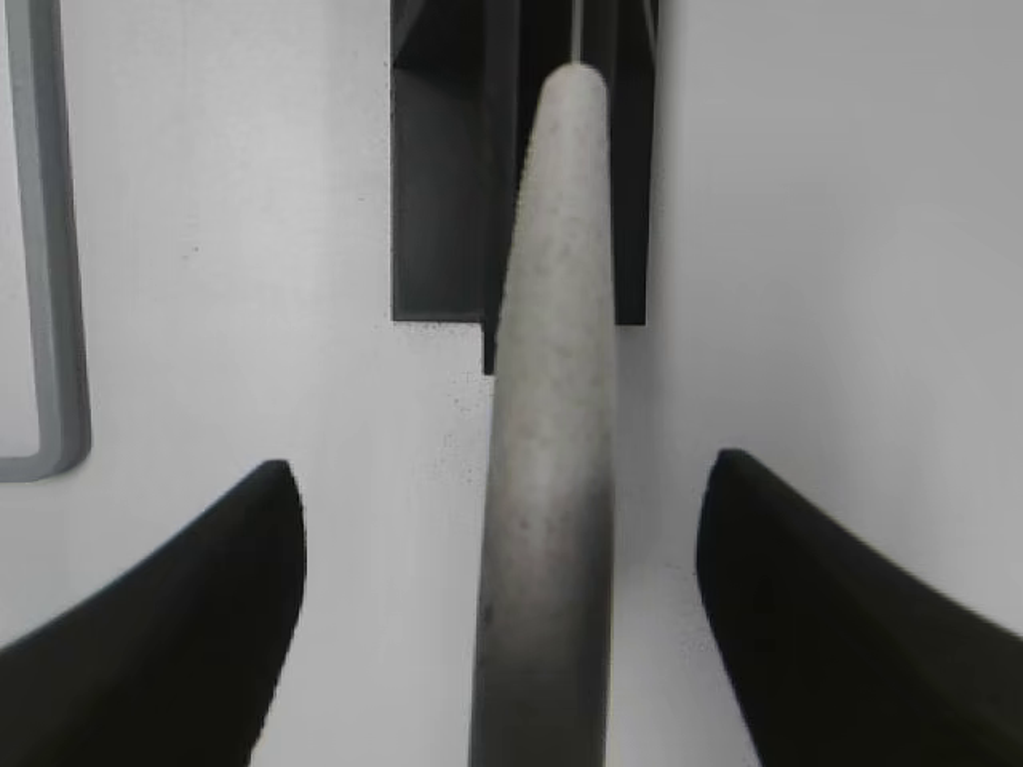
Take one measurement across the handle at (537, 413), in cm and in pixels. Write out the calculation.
Real span ~ 1.6 cm
Opposite edges: (493, 412), (613, 417)
Apparent span = sqrt((613 - 493)**2 + (417 - 412)**2) = 120 px
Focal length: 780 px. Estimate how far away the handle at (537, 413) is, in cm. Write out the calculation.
Depth = focal length * real span / apparent span = 780 * 1.6 / 120 = 10.4 cm
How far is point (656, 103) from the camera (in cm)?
23.7
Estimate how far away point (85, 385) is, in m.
0.243
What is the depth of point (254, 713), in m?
0.100
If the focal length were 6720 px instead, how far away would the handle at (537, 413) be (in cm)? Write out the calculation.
Depth = focal length * real span / apparent span = 6720 * 1.6 / 120 = 89.6 cm
